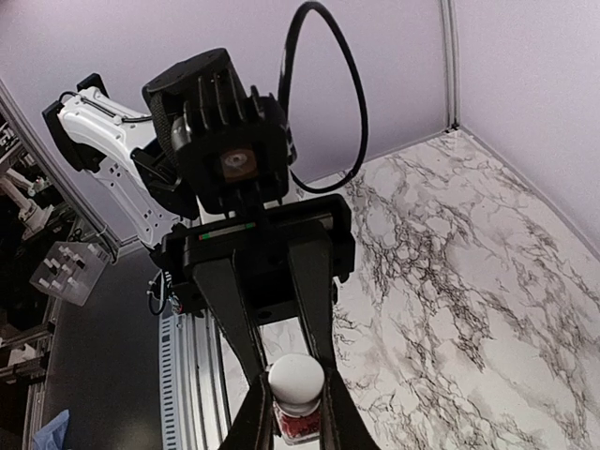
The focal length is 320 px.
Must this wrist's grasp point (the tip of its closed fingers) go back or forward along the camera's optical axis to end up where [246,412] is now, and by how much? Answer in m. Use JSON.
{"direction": "back", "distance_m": 0.024}

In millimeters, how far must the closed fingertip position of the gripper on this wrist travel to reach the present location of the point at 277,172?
74

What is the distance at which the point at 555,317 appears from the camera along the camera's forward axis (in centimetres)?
38.4

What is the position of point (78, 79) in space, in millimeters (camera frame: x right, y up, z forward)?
(-450, 302, 533)

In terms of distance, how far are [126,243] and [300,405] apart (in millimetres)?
873

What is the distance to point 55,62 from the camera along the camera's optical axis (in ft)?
1.617

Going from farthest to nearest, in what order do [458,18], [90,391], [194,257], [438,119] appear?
[438,119] > [458,18] > [90,391] > [194,257]

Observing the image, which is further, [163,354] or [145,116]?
[163,354]

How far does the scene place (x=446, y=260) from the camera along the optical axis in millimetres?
528

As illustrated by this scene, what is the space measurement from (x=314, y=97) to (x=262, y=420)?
0.719m

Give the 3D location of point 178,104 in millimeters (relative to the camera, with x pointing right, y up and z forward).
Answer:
(-70, 73, 183)

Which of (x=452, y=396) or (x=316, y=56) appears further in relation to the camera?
(x=316, y=56)

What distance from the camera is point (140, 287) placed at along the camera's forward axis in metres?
0.699

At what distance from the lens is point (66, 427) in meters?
0.471

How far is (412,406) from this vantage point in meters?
0.382

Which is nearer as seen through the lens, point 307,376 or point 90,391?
point 307,376

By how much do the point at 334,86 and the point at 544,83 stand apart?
1.516 ft

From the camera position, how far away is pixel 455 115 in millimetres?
813

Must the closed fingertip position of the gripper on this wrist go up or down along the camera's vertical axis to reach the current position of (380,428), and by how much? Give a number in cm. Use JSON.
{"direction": "down", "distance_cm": 23.3}

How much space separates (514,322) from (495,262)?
0.397ft

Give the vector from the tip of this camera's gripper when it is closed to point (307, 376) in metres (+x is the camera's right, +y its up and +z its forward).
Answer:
(0.003, 0.008, -0.008)

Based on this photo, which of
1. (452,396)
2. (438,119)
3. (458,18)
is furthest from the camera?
(438,119)

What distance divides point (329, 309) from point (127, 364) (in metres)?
0.604

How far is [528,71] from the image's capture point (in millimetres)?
477

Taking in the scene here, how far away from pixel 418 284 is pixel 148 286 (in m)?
0.577

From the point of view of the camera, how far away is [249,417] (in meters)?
0.067

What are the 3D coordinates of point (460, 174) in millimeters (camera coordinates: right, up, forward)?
(381, 108, 657)
